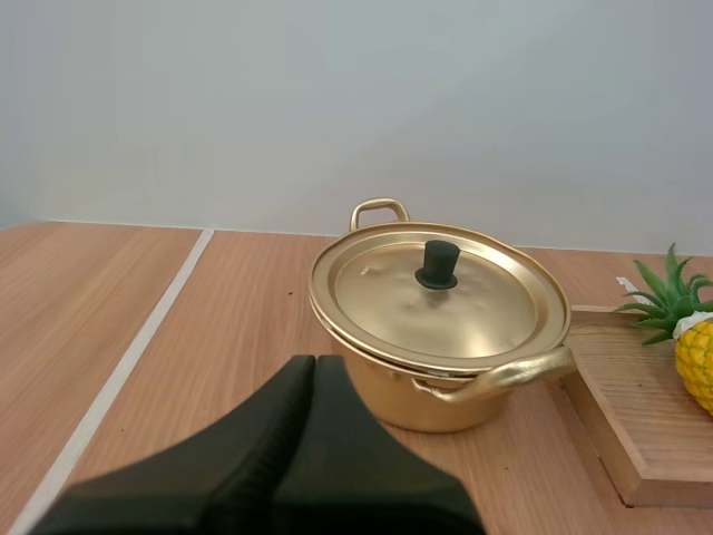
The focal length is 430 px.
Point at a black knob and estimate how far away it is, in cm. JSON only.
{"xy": [437, 264], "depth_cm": 27.3}
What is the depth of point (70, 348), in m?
0.315
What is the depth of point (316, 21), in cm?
38.0
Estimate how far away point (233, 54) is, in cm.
39.4
